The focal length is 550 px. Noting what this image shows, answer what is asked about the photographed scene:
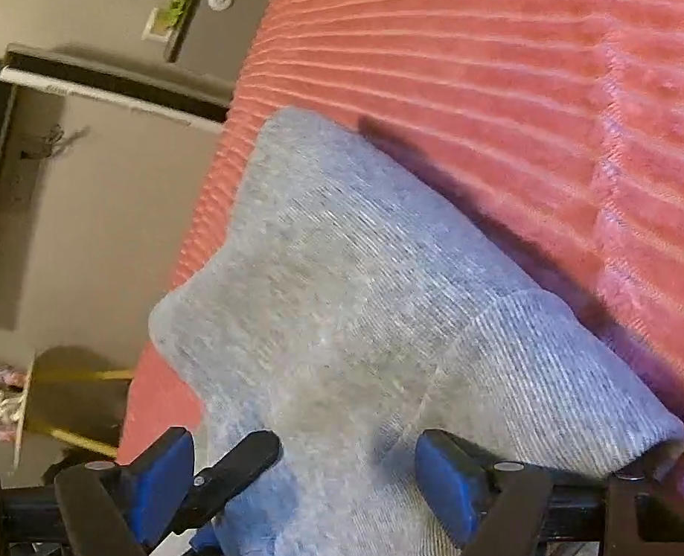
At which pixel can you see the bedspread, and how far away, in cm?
(667, 65), 14.0 cm

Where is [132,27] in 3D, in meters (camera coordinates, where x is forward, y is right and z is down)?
(1.556, -0.649, -0.809)

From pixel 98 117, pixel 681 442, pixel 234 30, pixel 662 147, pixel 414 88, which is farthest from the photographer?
pixel 98 117

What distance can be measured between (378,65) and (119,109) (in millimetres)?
1709

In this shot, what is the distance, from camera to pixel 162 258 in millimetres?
2030

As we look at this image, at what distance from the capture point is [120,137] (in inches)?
70.86

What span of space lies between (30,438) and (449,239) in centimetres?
247.8

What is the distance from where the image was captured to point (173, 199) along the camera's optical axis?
6.422ft

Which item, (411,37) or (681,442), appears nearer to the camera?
(681,442)

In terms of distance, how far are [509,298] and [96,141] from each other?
6.309 ft

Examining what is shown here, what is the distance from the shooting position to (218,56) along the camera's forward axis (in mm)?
1340

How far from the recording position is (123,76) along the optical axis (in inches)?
57.27

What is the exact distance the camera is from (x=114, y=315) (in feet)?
6.74

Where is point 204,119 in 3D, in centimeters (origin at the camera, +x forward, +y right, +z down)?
(157.9, -40.3, -47.6)

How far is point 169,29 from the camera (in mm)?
1513

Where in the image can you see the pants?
(333, 281)

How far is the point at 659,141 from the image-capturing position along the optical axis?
5.53 inches

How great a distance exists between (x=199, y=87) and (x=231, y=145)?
3.870 ft

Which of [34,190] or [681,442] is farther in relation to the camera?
[34,190]
